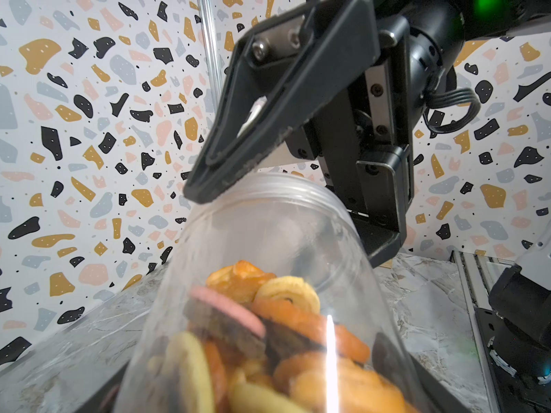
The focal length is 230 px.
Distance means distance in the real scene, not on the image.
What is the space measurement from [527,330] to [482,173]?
1.172ft

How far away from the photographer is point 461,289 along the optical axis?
1.639 ft

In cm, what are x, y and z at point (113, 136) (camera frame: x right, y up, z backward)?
(-38.0, 15.2, -54.6)

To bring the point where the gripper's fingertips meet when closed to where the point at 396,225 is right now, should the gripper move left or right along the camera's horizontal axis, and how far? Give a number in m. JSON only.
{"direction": "right", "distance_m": 0.075}

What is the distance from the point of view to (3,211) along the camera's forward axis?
15.93 inches

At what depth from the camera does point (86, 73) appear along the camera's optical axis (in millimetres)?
490

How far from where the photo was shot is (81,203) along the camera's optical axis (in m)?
0.503

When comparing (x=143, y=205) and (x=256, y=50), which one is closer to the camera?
(x=256, y=50)

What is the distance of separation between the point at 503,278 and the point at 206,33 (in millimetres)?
886

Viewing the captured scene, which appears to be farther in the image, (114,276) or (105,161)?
(114,276)

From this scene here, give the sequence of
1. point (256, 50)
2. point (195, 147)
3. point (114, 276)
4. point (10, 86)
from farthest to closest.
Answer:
point (195, 147), point (114, 276), point (10, 86), point (256, 50)

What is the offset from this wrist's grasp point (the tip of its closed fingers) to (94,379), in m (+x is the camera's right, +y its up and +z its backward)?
(-0.297, -0.212, -0.273)

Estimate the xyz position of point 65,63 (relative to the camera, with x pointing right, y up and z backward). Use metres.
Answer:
(-0.412, 0.262, -0.462)

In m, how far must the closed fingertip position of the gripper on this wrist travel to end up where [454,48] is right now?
0.183

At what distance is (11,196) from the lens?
0.412m

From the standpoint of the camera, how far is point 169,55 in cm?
64.5

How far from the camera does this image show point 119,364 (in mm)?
388

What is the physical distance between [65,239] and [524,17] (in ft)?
2.305

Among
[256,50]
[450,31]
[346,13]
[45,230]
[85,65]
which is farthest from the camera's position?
[85,65]

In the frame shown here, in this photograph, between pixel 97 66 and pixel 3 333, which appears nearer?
pixel 3 333

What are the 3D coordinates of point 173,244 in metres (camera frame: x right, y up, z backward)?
(-0.319, -0.112, -0.717)

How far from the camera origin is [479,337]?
0.395 metres

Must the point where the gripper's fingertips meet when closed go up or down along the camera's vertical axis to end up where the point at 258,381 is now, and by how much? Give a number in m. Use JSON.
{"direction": "up", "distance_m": 0.019}

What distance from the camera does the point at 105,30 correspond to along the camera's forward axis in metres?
0.514

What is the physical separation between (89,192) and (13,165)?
0.401ft

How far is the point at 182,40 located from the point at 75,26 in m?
0.262

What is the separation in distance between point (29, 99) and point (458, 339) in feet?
2.825
